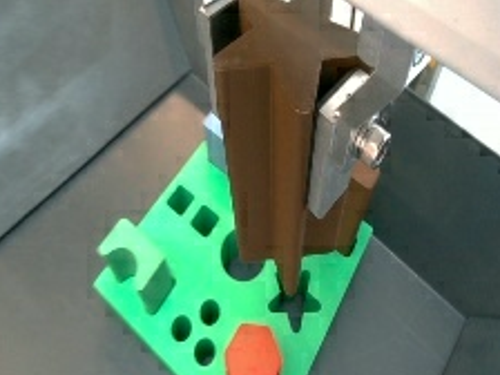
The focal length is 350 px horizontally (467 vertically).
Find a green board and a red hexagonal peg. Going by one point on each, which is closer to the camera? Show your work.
Green board: at (168, 275), depth ≈ 36.3 cm
Red hexagonal peg: at (253, 356), depth ≈ 30.3 cm
Compare the depths: 30.3 < 36.3
Closer: red hexagonal peg
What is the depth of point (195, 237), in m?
0.409
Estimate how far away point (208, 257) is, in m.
0.399
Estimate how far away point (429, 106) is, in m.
0.341
